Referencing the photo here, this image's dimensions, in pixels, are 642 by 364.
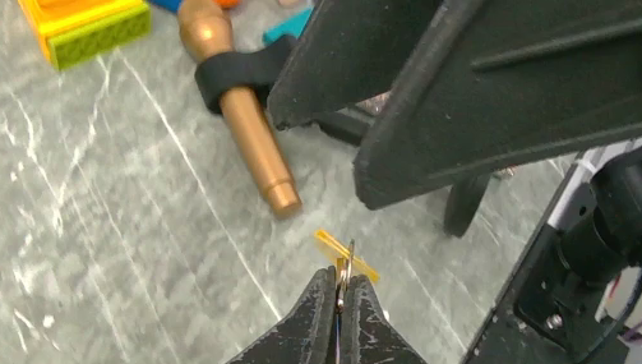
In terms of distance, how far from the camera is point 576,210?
559 millimetres

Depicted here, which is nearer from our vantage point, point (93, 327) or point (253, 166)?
point (93, 327)

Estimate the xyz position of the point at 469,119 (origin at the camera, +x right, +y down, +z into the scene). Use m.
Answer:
(0.032, -0.013, 0.116)

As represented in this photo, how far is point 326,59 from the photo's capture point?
0.646 ft

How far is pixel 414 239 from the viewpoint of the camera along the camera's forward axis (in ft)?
1.622

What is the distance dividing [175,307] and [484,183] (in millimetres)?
253

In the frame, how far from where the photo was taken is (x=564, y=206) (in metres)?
0.563

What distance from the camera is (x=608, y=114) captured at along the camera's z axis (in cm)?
12.0

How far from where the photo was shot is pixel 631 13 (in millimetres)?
114

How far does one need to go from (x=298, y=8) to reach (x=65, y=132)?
28.5 centimetres

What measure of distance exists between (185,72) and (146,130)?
0.080 meters

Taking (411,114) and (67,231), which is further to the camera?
(67,231)

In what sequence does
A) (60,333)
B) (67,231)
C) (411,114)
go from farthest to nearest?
(67,231) > (60,333) > (411,114)

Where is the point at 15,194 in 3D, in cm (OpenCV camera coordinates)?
(-22.6, 1.0, 42.9)

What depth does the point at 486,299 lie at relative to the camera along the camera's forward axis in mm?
476

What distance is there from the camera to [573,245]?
488mm

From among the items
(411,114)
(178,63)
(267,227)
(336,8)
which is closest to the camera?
(411,114)

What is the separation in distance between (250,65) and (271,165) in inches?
3.81

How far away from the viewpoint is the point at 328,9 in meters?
0.193

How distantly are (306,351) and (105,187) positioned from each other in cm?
39.8

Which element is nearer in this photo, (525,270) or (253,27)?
(525,270)

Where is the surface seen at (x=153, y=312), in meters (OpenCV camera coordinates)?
(-0.120, 0.094, 0.402)
